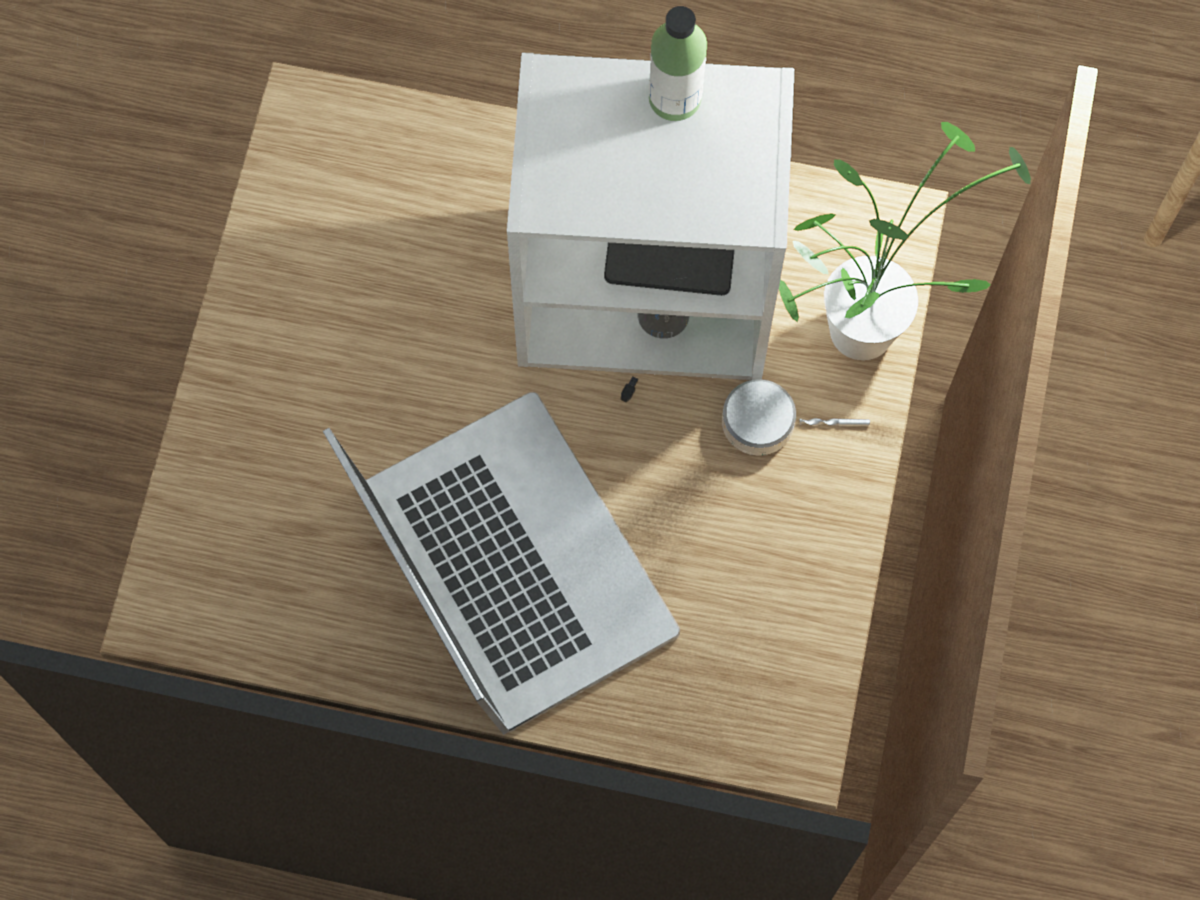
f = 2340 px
> Roughly how far is the phone at [670, 268] from the bottle at [677, 66] in the actual scene, in meters?
about 0.31 metres
> Could you estimate how far point [544, 353] is from the camera, in meters?
about 2.77 metres
> What's the camera depth reading for the phone at [670, 268], in meters?
about 2.60 metres
